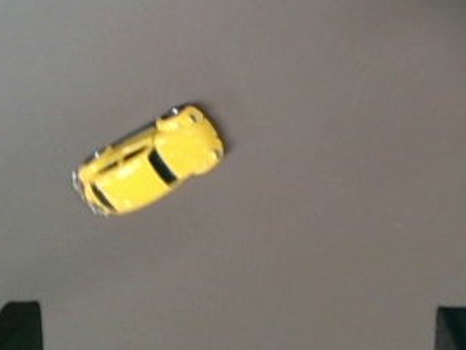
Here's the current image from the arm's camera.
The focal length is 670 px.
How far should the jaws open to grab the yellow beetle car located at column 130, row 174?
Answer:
Around 47 millimetres.
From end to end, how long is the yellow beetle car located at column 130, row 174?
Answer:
Around 111 millimetres.
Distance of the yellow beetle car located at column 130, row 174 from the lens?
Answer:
Around 462 millimetres.
